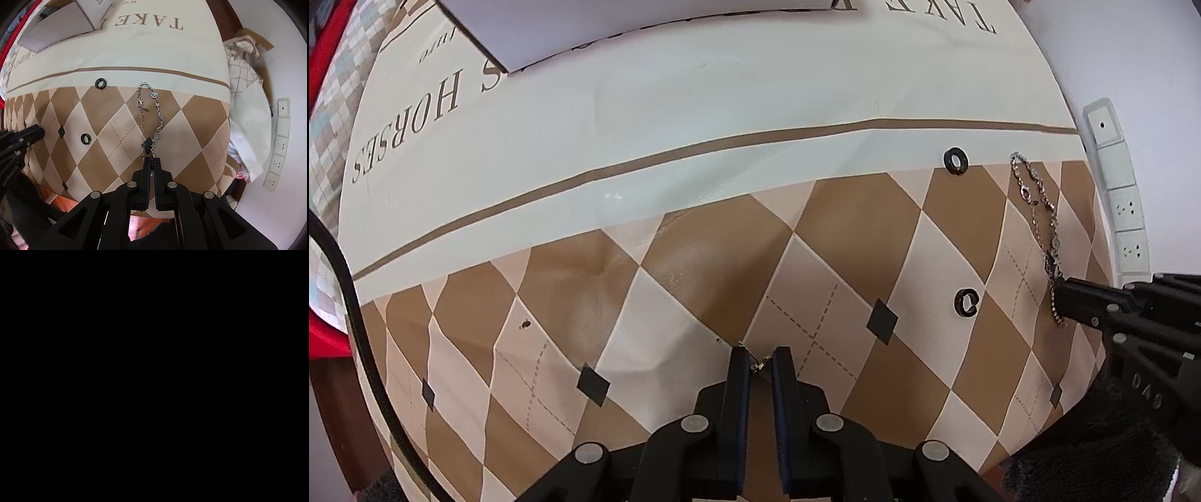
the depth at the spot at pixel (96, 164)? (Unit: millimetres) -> 128 millimeters
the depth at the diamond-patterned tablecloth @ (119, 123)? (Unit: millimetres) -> 124 millimeters
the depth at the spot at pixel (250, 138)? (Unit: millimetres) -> 354 millimeters
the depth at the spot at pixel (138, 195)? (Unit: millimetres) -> 72 millimeters
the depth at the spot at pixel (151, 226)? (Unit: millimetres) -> 619 millimeters
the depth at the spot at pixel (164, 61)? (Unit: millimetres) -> 119 millimeters
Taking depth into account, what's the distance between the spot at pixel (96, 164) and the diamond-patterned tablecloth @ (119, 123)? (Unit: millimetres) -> 59 millimeters
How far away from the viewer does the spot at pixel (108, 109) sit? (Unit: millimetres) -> 124 millimeters
